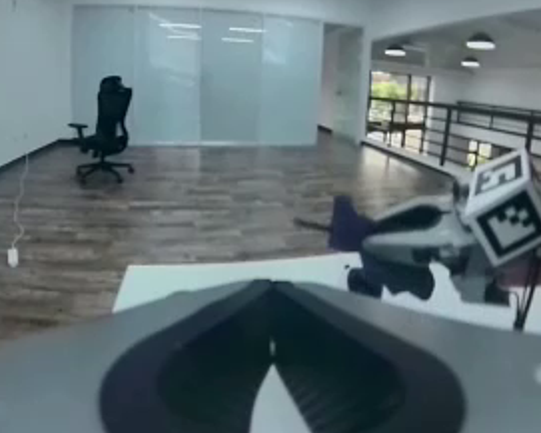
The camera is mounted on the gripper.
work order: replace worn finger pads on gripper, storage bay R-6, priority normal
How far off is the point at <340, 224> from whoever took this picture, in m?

Roughly 0.35 m

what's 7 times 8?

it's 56

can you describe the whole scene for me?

it's a mostly empty room with a wood-look floor, frosted glass panels at the back and a black office chair on the left. a white surface is in front of the camera, with dark gripper jaws at the bottom edge. on the right there's a grey robotic device with a black and white marker cube, and a railing behind it.

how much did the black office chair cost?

i can't tell its price from a photo.

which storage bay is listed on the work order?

it lists storage bay R-6.

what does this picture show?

a gripper's view over a white surface in a big, sparse room, with another robotic device on the right.

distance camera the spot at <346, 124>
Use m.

Roughly 5.39 m

